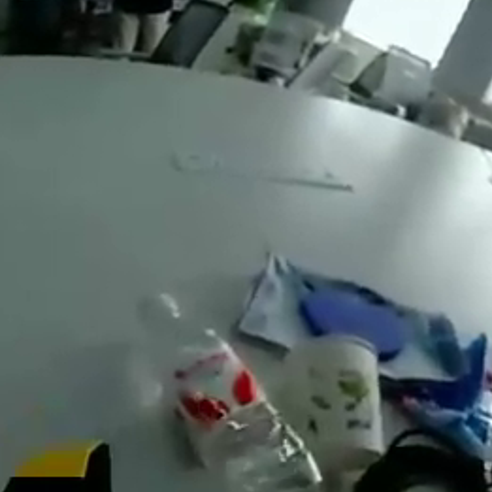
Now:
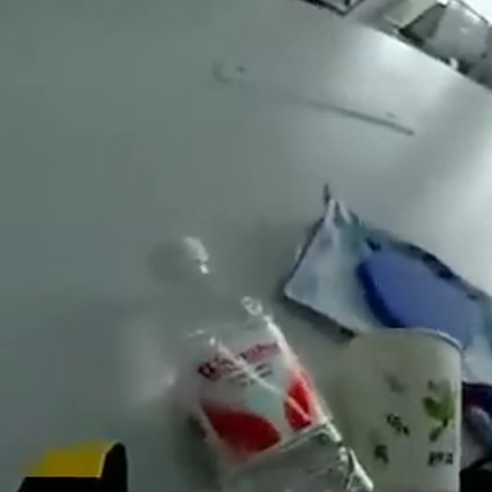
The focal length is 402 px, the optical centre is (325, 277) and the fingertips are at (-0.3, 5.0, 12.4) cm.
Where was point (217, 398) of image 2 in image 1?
[188, 395]
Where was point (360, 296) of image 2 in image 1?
[303, 326]
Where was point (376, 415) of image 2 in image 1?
[305, 399]
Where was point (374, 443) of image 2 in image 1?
[307, 420]
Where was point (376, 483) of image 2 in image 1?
[311, 447]
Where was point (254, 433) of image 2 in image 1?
[213, 413]
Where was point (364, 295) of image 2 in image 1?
[306, 324]
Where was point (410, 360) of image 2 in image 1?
[324, 356]
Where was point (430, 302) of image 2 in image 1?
[364, 324]
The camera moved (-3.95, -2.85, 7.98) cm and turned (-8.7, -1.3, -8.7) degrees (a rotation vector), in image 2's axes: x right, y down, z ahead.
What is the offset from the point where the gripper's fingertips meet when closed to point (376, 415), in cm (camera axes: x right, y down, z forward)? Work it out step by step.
Match in image 1: (305, 399)
Lens distortion: small
Corrected for the turn = (305, 399) rotated by (8.7, 1.3, 8.7) degrees = (302, 331)
Shift in y = 331 - 415 = -84 px
Pixels from centre = 331 - 277 = 54 px
Depth = (focal length · move down - pixels from centre · move ahead) / shift = (402 · (-2.85) - 54 · 7.98) / (-84) = (-1145.7 - 430.92) / (-84) = -1576.62 / (-84) = 18.8 cm
Right of the camera ≈ 2.5 cm
Down from the camera ≈ 6.8 cm
Offset = (right, down, depth) - fingertips = (2.5, 6.8, 18.8) - (-0.3, 5.0, 12.4) = (2.8, 1.8, 6.4) cm
Between the fingers? no
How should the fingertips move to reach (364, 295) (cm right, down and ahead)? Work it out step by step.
Match in image 1: (306, 324)
Lens distortion: small
Corrected for the turn = (306, 324) rotated by (8.7, 1.3, 8.7) degrees = (313, 260)
Shift in x = 313 - 364 = -51 px
Pixels from centre = 313 - 325 = -12 px
Depth = (focal length · move right - pixels from centre · move ahead) / shift = (402 · (-3.95) - (-12) · 7.98) / (-51) = (-1587.9 - (-95.76)) / (-51) = -1492.14 / (-51) = 29.3 cm
Right of the camera = (x - centre x) · depth / focal length = (364 - 325) · 29.3 / 402 = 2.8 cm
Down from the camera = (y - centre y) · depth / focal length = (295 - 277) · 29.3 / 402 = 1.3 cm
Offset = (right, down, depth) - fingertips = (2.8, 1.3, 29.3) - (-0.3, 5.0, 12.4) = (3.1, -3.7, 16.9) cm
Between the fingers? no
